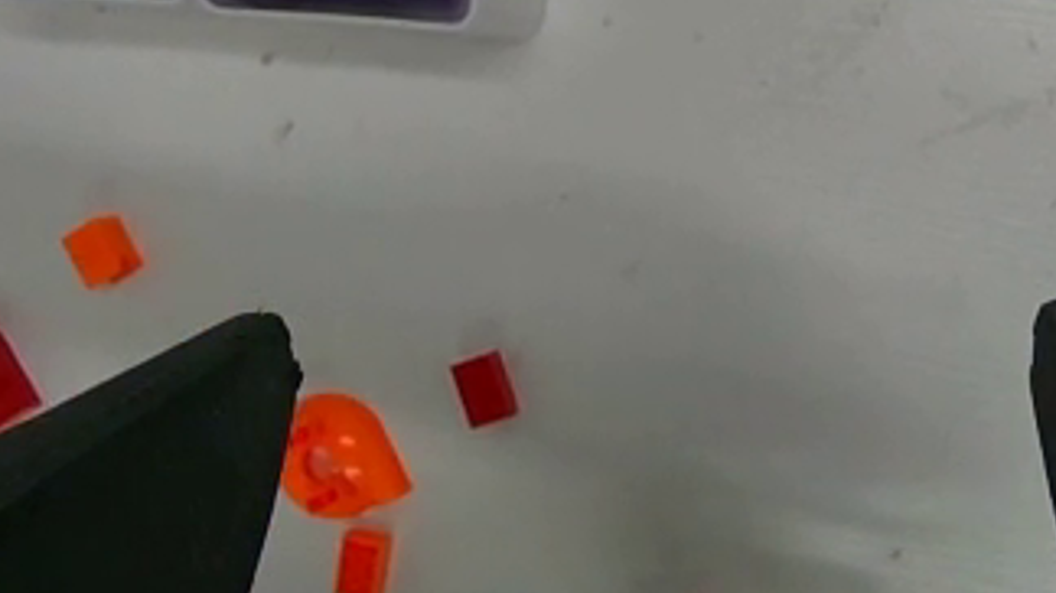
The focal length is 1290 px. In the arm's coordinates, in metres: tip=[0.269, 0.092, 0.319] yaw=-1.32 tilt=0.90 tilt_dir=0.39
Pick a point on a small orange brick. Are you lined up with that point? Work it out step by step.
Small orange brick: at (99, 242)
Going straight down, the gripper lands at: (839, 240)
Gap right in the picture ≈ -0.272 m
Gap up in the picture ≈ -0.001 m
Picture right, in the arm's axes = (cos(yaw), sin(yaw)) = (cos(-1.32), sin(-1.32)) = (0.248, -0.969)
Picture up, in the arm's axes = (-sin(yaw), cos(yaw)) = (0.969, 0.248)
Move = gap right × picture right + gap up × picture up = -0.272 × (0.248, -0.969) + (-0.001) × (0.969, 0.248) = (-0.068, 0.263) m
Goal = tip + move = (0.269, 0.092) + (-0.068, 0.263) = (0.201, 0.355) m
Distance to move = √((-0.068)² + 0.263²) = 0.272 m
Lined up (within 0.02 m)? 0.272 ≥ 0.02, so no
